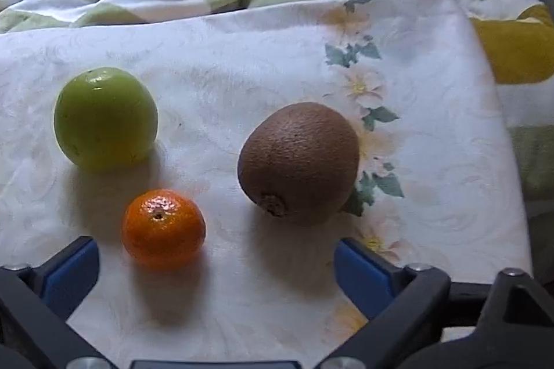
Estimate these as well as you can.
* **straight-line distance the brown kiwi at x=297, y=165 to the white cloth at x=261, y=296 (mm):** 59
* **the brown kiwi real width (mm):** 50
